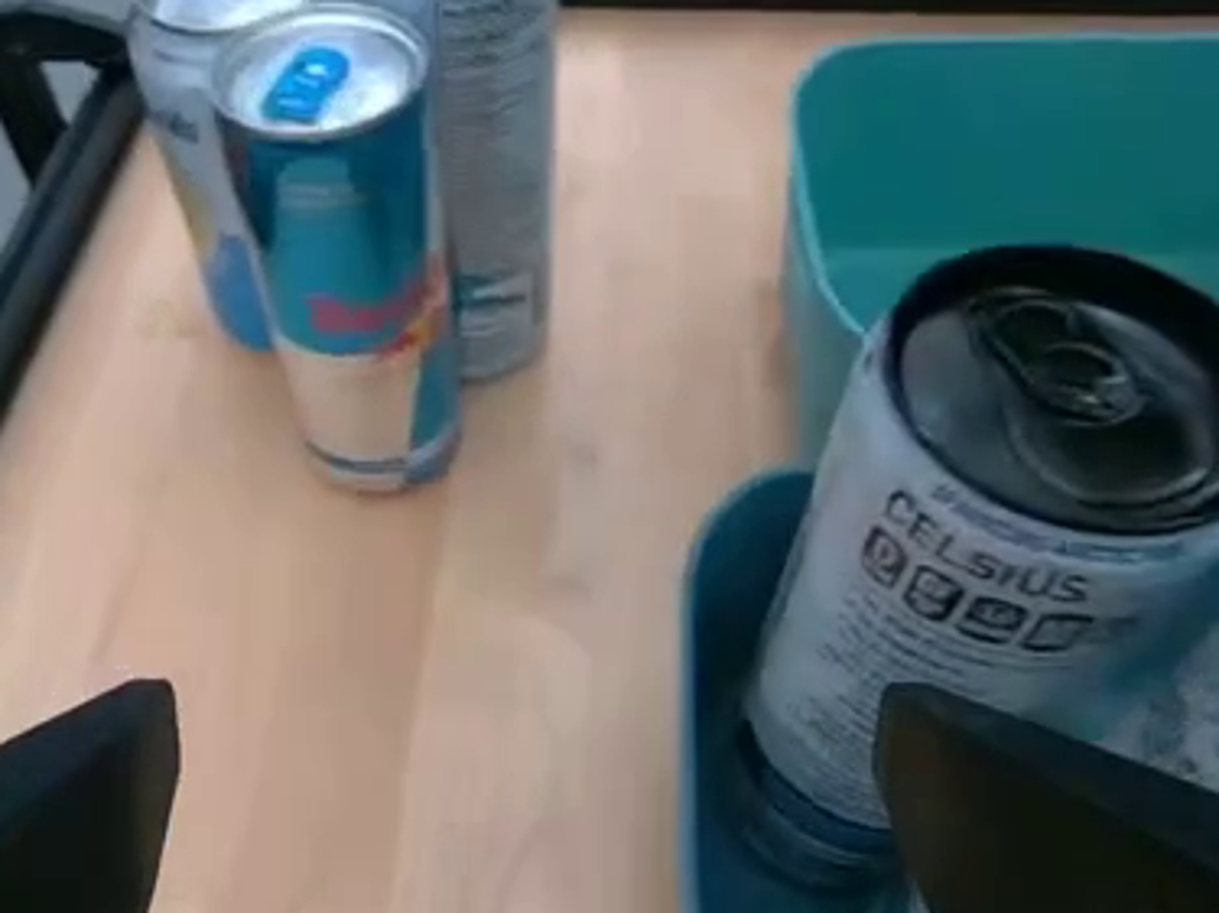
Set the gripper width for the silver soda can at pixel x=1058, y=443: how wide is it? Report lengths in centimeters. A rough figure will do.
5 centimeters
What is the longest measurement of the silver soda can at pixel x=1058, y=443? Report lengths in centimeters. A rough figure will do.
11 centimeters
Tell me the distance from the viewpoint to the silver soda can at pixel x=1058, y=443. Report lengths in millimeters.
141 millimeters
